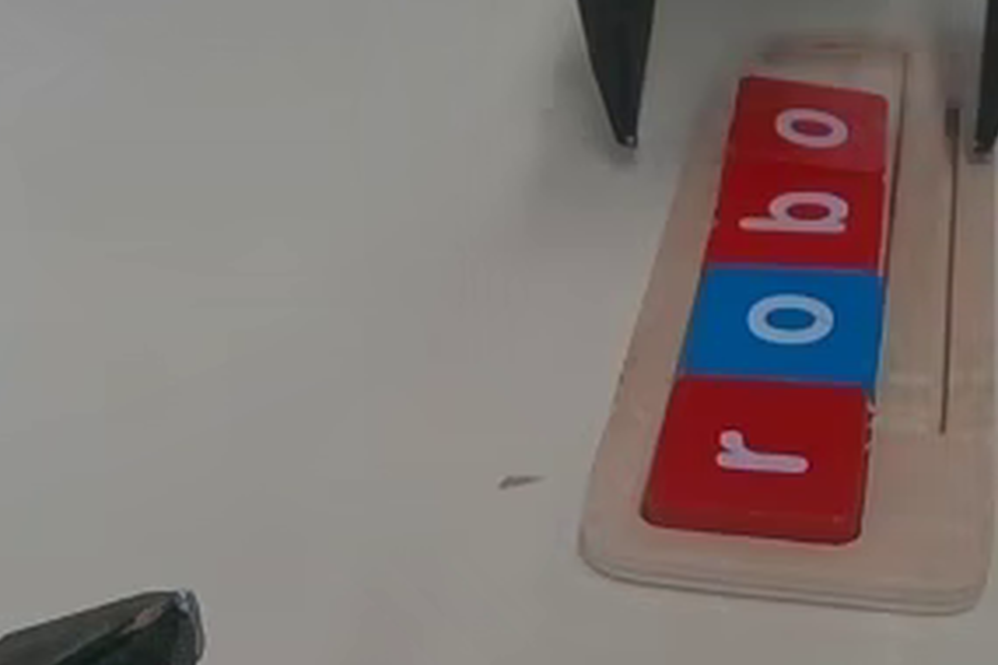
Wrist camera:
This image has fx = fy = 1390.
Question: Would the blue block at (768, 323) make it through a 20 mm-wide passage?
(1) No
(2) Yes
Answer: (1) No

